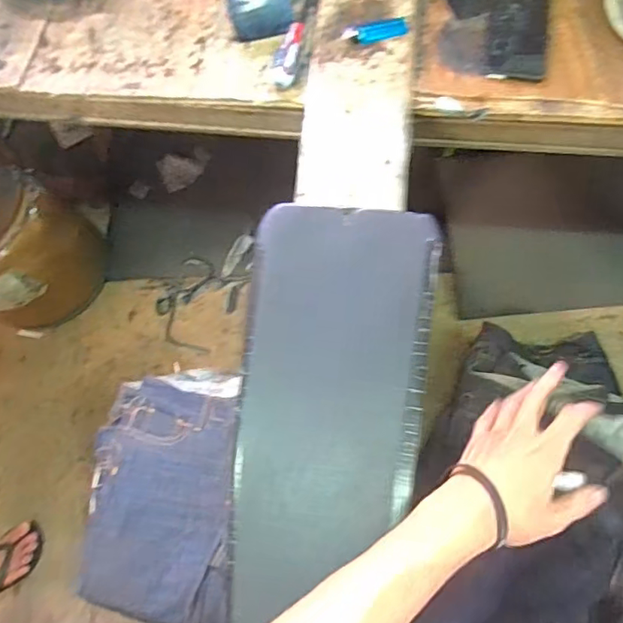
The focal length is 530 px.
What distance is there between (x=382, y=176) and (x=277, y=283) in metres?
0.175

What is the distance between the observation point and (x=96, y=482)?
0.868 m

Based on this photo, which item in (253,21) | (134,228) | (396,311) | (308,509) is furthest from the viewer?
(134,228)

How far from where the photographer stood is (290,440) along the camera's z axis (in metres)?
0.523

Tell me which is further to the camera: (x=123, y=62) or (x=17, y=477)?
(x=17, y=477)

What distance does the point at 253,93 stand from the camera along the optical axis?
0.665 meters

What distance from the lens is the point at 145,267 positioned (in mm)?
1597

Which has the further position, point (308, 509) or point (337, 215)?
point (337, 215)

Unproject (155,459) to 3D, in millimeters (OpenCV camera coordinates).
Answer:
(-237, 225, 846)

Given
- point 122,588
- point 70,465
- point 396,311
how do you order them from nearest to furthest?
point 396,311
point 122,588
point 70,465

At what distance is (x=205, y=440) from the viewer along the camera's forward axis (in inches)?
33.57

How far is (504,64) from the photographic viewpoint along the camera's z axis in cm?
85.4

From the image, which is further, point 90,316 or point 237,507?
point 90,316

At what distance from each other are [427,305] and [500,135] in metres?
0.298

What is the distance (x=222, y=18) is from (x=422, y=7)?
27.5 centimetres

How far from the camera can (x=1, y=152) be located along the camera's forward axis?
131.8 centimetres

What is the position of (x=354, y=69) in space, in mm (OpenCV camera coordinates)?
(55, -306, 647)

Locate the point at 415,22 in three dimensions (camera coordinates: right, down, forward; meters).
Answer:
(0.142, -0.393, 0.687)

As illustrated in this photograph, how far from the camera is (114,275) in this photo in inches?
61.85

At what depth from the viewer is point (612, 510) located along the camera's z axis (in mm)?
658

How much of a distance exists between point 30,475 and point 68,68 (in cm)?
108.2

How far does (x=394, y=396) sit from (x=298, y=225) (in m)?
0.207

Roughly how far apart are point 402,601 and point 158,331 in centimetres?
122.1
